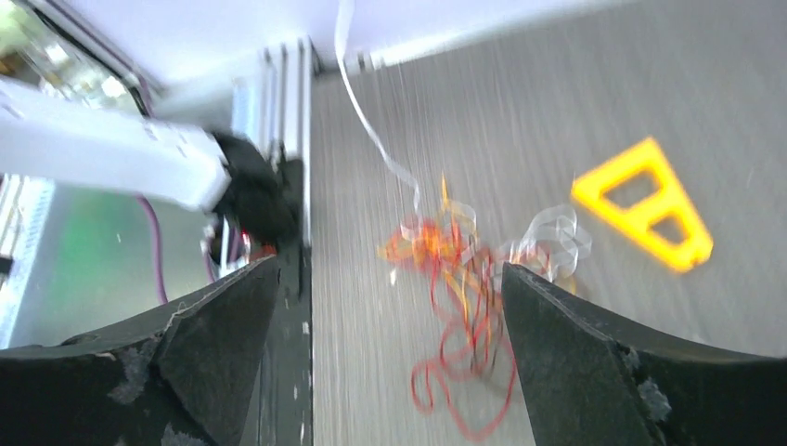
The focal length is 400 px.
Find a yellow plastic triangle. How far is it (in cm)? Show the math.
Location: (643, 160)
Edge pixels: (609, 159), (671, 267)
Size in pixels = sqrt((671 - 609)**2 + (267 - 159)**2) = 125 px
Real size ~ 12.4 cm
Distance = focal length * real size / size in pixels = 400 * 12.4 / 125 = 39.7 cm
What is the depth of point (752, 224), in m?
0.381
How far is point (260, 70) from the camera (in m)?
0.643
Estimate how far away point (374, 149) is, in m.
0.530
